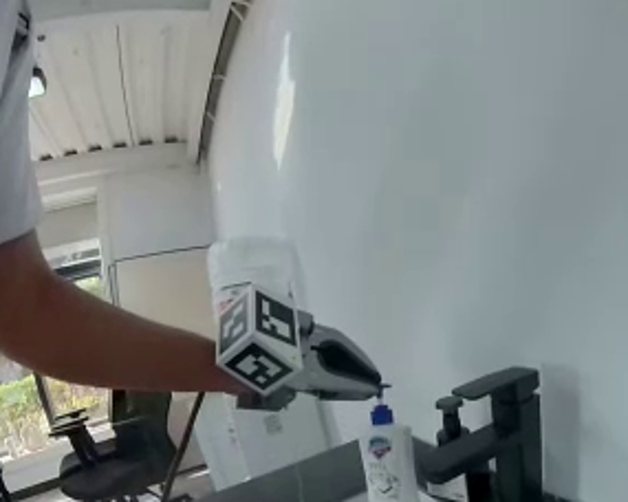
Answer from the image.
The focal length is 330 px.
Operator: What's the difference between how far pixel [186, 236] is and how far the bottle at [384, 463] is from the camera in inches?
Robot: About 116.2 inches
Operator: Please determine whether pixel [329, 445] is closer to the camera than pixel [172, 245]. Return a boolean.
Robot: True
